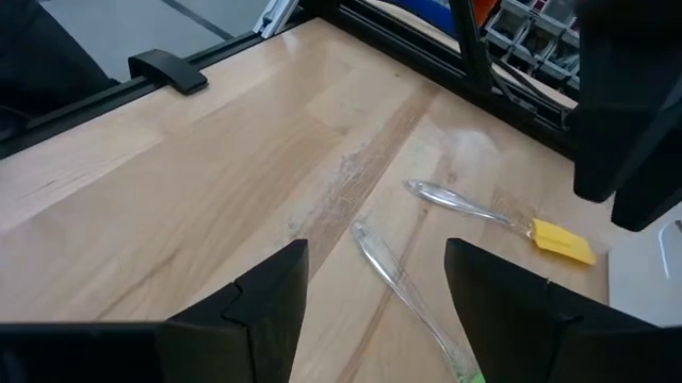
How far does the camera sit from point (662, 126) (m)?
0.123
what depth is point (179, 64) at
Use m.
0.283
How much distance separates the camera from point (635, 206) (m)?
0.150
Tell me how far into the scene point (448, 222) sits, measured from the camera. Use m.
0.274
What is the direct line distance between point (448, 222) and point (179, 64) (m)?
0.254
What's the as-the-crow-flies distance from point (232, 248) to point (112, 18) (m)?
1.778
